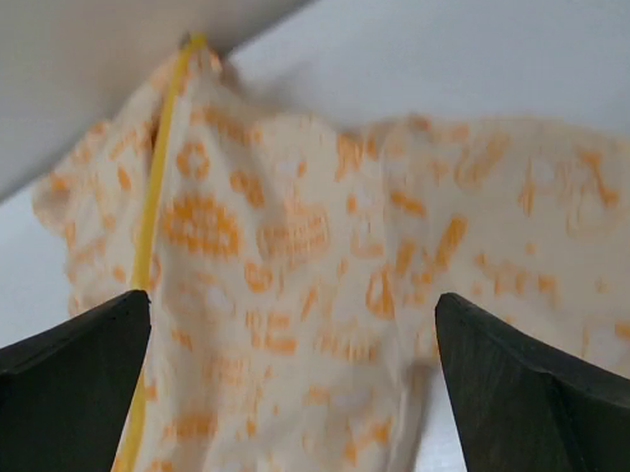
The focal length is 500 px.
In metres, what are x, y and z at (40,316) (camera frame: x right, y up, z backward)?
(-0.338, -0.099, -0.606)

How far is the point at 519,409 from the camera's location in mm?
90

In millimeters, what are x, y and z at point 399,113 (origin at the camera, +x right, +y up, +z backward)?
(71, 104, -425)

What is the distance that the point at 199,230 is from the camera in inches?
15.86

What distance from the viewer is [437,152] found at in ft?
1.089

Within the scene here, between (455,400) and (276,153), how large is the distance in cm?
30.7

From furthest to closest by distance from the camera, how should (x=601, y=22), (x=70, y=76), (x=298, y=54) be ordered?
(x=70, y=76) > (x=298, y=54) > (x=601, y=22)

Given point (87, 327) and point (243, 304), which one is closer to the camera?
point (87, 327)

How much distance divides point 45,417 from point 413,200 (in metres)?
0.254

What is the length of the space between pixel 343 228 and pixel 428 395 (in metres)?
0.120

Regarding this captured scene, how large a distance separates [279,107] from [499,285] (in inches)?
12.17

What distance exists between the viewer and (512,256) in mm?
289

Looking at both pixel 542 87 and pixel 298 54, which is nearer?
pixel 542 87

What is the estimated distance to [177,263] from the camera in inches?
15.54

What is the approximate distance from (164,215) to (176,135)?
6.7cm

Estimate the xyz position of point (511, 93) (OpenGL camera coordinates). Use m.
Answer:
(0.148, 0.107, -0.376)

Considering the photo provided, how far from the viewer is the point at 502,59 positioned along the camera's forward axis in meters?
0.391

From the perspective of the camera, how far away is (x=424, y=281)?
29.5 centimetres

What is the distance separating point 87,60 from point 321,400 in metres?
0.488

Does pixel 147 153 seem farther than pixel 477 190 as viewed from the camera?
Yes

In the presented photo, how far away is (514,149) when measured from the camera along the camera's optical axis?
0.326m

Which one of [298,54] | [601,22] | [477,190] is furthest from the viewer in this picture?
[298,54]

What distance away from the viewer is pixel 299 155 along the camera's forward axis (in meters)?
0.391
